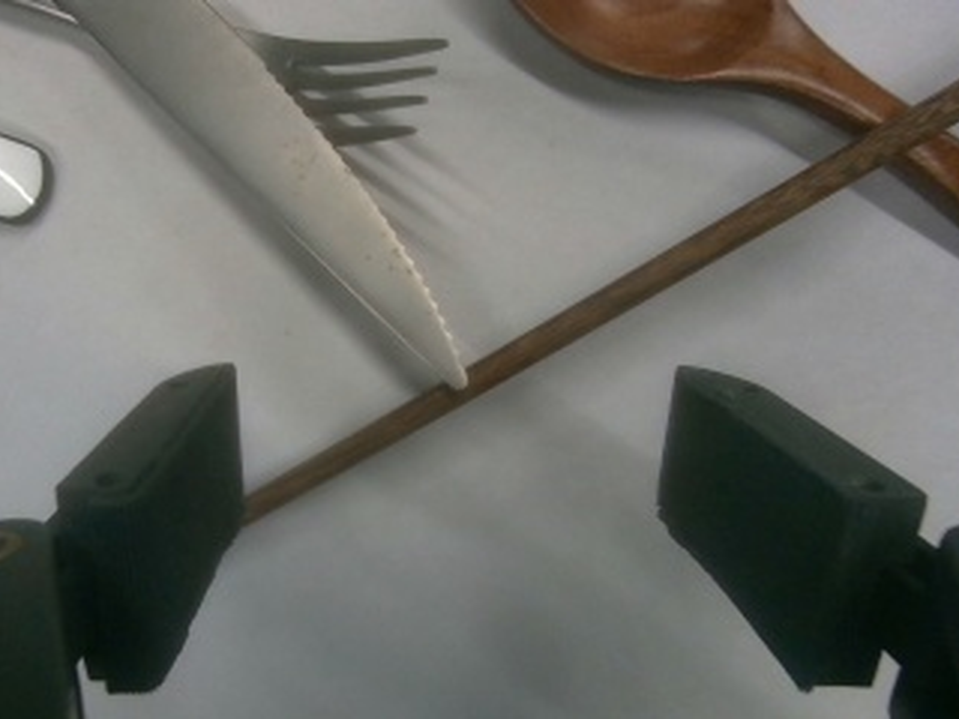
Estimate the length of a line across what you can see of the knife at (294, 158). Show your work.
Real size ≈ 1.6 cm
Endpoints: (258, 196), (319, 134)
Size in pixels = √((319 - 258)² + (196 - 134)²) = 87 px
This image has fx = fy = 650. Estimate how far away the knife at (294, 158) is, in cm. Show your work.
Distance from the camera = focal length × real size / size in pixels = 650 × 1.6 / 87 = 12.0 cm
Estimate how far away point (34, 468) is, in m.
0.132
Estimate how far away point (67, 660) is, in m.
0.050
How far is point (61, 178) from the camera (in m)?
0.137
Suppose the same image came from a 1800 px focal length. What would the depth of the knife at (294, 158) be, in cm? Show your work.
Distance from the camera = focal length × real size / size in pixels = 1800 × 1.6 / 87 = 33.1 cm
